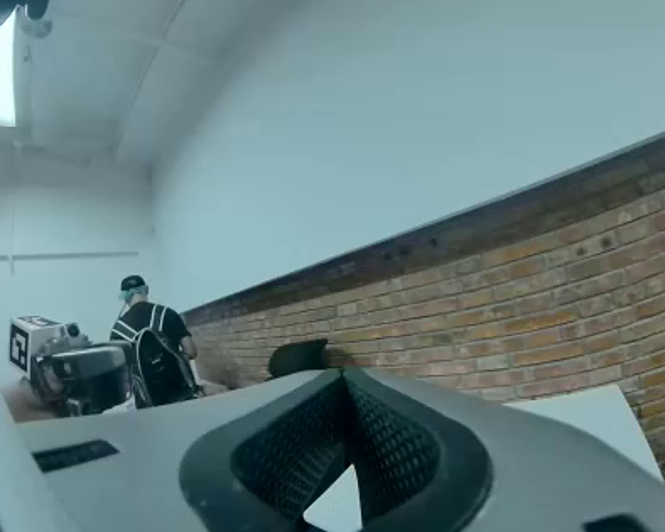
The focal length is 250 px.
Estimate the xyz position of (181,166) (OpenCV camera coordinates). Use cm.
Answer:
(-131.1, -83.8, 192.6)

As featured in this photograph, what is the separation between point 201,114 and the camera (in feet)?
5.447

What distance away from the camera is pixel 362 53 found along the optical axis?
0.804m

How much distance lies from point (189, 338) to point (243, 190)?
108.4 centimetres

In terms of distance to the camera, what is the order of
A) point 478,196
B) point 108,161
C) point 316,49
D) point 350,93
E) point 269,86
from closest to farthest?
point 478,196, point 350,93, point 316,49, point 269,86, point 108,161

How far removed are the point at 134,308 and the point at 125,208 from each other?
158.8cm

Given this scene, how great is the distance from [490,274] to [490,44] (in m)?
0.739

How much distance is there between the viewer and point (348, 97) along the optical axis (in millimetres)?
864

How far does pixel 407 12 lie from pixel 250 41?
1.107m

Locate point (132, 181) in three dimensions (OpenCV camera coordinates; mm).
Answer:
(-2293, -921, 2401)

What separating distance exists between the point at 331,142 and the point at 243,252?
0.772m

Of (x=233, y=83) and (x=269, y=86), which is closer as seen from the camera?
(x=269, y=86)

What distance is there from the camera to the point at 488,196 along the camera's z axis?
62.6 cm

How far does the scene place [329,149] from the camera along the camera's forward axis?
947 mm

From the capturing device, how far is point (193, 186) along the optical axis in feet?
5.787

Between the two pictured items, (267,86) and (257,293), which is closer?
(267,86)

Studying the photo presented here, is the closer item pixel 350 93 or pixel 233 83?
pixel 350 93

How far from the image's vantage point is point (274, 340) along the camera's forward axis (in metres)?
1.506

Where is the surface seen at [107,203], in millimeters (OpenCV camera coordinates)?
(-2427, -624, 2189)

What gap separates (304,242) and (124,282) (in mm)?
1436

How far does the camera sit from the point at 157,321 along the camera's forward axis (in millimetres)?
1435

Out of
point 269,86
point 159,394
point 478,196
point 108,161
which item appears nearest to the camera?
point 478,196

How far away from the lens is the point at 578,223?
0.576 meters
